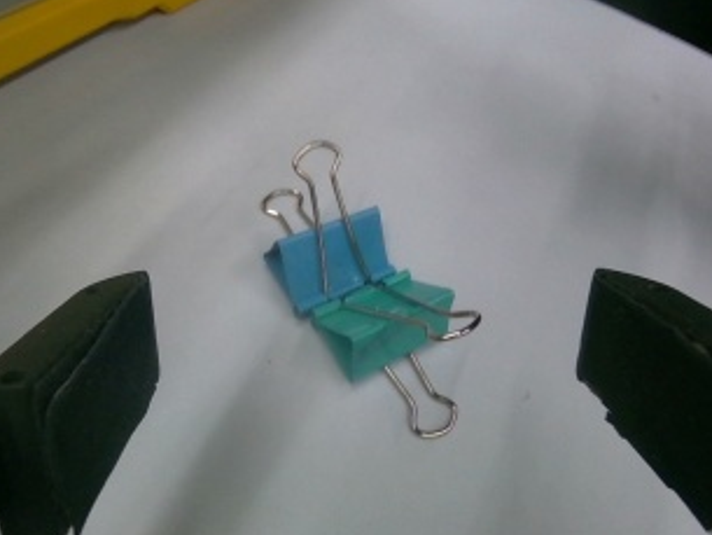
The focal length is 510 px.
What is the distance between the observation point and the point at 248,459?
14.9 centimetres

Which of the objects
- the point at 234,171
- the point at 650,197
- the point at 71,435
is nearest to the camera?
the point at 71,435

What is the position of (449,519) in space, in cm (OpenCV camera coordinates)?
(2.8, 7.6, 15.5)

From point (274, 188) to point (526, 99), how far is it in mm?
160

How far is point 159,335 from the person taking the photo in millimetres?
162

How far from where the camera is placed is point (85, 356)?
2.63 inches

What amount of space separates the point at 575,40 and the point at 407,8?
0.111 metres

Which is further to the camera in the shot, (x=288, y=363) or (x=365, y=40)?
(x=365, y=40)

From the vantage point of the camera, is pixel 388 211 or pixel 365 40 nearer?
pixel 388 211

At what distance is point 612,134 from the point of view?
28.5 cm

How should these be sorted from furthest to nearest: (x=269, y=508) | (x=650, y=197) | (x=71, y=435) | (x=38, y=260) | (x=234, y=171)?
1. (x=650, y=197)
2. (x=234, y=171)
3. (x=38, y=260)
4. (x=269, y=508)
5. (x=71, y=435)

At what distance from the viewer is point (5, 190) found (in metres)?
0.175

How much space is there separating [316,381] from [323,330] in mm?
17

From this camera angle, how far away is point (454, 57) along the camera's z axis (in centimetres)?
29.1

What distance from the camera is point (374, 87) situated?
10.20 inches

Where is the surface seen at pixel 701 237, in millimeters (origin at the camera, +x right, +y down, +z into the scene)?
(167, -15, 257)

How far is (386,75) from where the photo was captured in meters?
0.267

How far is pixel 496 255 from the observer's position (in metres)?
0.217

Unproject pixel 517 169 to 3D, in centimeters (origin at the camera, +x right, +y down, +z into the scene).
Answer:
(7.7, -4.7, 25.0)

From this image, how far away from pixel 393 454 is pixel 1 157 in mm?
179

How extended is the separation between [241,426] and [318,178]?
0.357 ft

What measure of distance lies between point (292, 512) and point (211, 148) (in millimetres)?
144

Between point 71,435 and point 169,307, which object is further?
point 169,307
